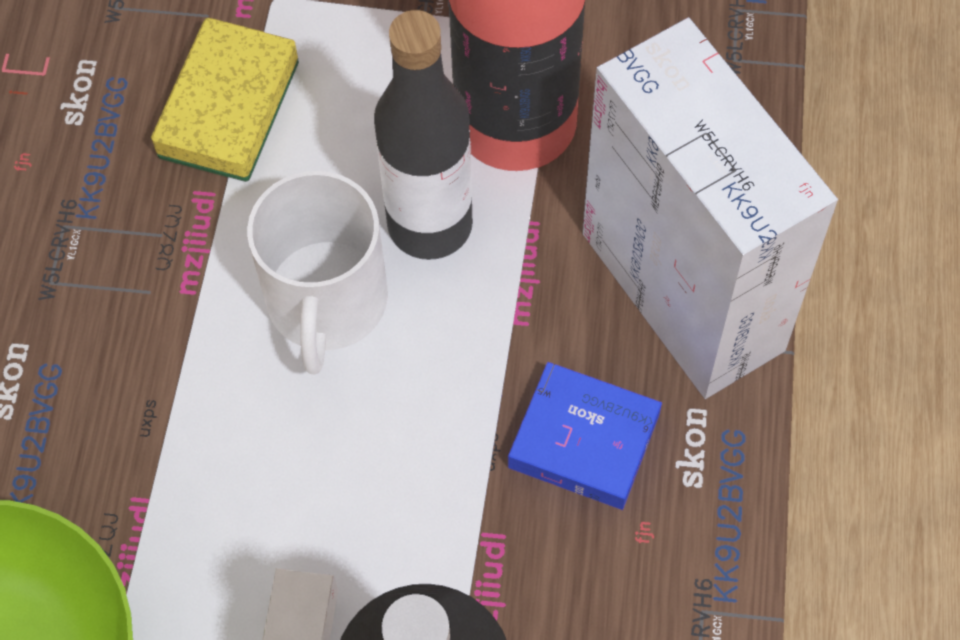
[INFO] point-to-point distance the bottle seen at (423, 145)–the box seen at (701, 206) (metres): 0.186
[INFO] depth to the bottle seen at (423, 145) (metres): 1.095
[INFO] the mug seen at (319, 247) depth value (metres): 1.227
